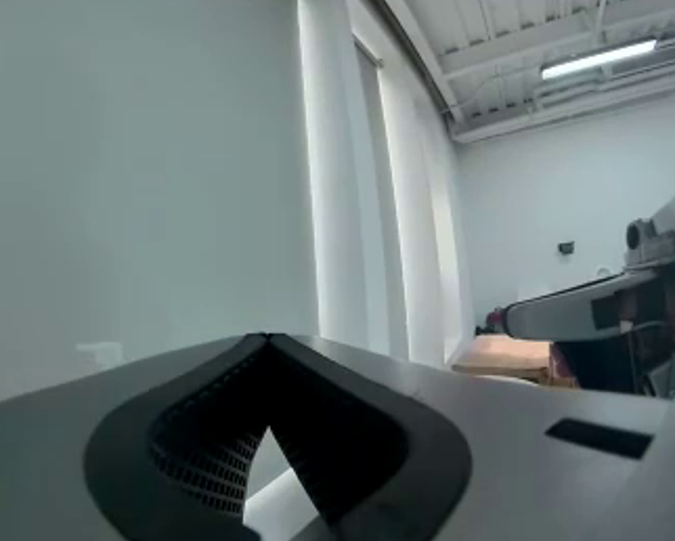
From the camera's point of view, is the point at (288, 265) more than 70in away? True or false? Answer: False
Is the point at (510, 26) nearer the camera than the point at (74, 166), or is it the reverse? Answer: The point at (74, 166)
quick q: the point at (19, 139) farther from cam than the point at (292, 42)? True or false? Answer: False
